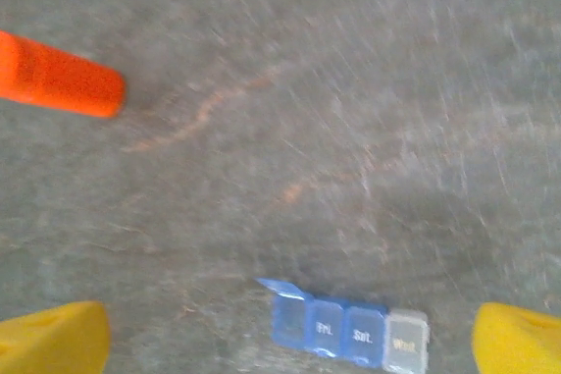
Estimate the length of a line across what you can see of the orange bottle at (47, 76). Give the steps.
Real span ~ 5.1 cm
Edges: (40, 106), (55, 48)
Span in the image = sqrt((55 - 40)**2 + (106 - 48)**2) = 60 px
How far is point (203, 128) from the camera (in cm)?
35.0
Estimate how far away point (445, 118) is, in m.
0.27
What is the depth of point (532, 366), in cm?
7.3
